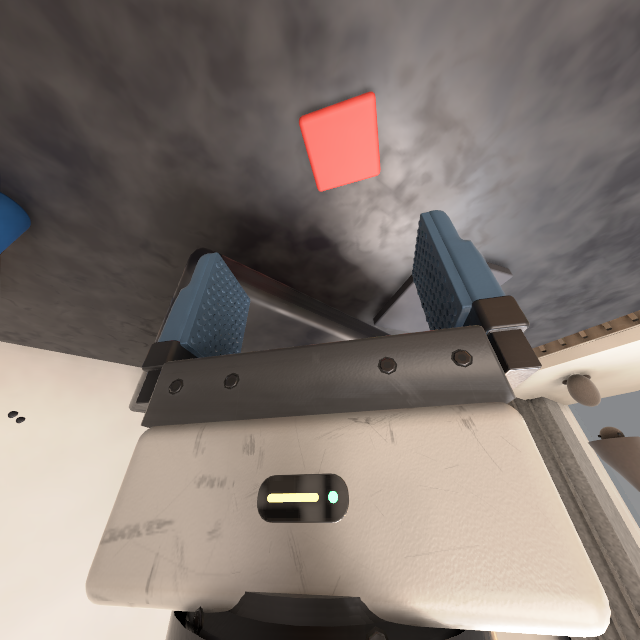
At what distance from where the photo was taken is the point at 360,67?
171mm

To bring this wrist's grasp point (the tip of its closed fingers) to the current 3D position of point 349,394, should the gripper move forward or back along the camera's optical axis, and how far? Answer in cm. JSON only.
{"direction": "back", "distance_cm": 6.8}

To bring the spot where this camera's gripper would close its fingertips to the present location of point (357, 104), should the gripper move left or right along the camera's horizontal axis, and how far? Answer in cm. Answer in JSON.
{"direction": "right", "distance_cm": 2.8}

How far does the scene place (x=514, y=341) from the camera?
0.07 metres

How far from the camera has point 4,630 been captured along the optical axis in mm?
361

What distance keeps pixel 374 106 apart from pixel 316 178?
0.221ft

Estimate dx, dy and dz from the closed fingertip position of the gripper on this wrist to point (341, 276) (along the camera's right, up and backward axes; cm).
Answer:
(2.9, 3.1, -21.0)

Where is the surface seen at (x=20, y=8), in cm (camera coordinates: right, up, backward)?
(-18.2, 18.9, -14.9)

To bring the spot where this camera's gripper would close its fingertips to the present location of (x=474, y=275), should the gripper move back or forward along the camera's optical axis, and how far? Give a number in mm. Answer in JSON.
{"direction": "back", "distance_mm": 48}

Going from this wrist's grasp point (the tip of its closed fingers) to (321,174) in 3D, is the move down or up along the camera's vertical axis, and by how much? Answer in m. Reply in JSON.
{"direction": "up", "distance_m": 0.102}

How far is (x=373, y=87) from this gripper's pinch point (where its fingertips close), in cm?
15.6

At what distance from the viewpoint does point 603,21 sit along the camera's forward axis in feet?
0.51

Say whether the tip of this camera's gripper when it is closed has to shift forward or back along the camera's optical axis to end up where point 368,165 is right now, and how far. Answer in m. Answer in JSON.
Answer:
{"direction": "forward", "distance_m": 0.088}

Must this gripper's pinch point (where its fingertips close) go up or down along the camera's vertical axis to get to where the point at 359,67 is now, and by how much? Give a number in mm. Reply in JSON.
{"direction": "up", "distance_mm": 147}

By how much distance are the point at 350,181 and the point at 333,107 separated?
5.6 centimetres

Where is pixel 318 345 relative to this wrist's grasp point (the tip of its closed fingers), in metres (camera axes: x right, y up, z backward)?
(-0.001, -0.037, 0.058)

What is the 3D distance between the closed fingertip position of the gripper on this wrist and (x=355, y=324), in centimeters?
15.9

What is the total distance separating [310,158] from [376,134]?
0.06 metres

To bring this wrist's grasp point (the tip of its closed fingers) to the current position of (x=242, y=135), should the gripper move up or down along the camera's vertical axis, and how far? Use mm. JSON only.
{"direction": "up", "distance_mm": 124}

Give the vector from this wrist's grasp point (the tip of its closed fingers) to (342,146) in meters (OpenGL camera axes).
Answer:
(0.018, 0.115, -0.076)
